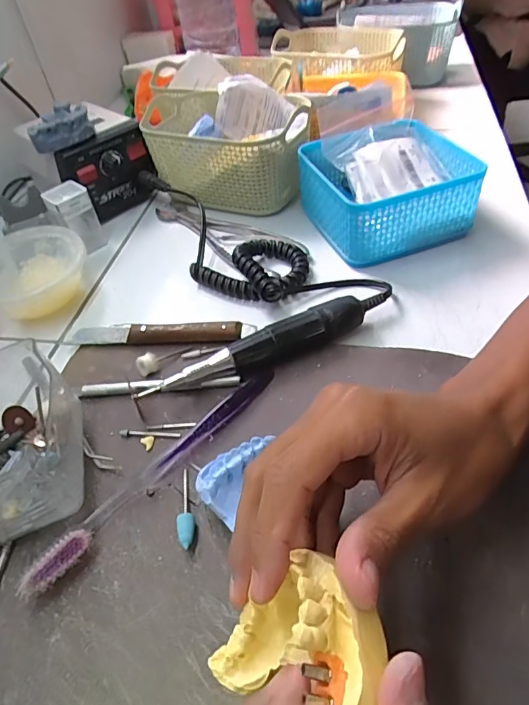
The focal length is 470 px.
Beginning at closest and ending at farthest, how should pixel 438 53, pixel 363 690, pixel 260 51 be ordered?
pixel 363 690 → pixel 438 53 → pixel 260 51

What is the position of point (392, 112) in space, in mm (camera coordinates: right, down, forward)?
(126, -237, 458)

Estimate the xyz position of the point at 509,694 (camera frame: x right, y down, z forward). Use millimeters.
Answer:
(105, 146, 203)

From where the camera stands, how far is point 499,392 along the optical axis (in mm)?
231

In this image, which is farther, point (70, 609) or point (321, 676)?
point (70, 609)

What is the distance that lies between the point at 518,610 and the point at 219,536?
152mm

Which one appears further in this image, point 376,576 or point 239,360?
point 239,360

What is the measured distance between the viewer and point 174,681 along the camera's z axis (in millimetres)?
221

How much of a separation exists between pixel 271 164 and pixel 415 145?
0.14 metres

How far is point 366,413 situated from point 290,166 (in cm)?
34.3

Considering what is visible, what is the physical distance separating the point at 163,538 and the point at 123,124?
0.41 m

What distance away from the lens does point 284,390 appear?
0.33 metres

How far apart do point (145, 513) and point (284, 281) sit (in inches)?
8.41

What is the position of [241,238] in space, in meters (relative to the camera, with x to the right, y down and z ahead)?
(-0.022, -0.112, 0.458)

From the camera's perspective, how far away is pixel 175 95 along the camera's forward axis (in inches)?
21.27

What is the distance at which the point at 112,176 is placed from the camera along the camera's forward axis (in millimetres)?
487

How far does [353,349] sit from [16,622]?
0.854ft

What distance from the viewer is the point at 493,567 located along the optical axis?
236 millimetres

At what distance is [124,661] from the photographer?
228 mm

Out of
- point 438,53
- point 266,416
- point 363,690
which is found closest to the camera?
point 363,690

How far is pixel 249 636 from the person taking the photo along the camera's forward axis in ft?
0.62

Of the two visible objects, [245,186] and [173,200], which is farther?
[173,200]

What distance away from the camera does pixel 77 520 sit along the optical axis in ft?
0.91
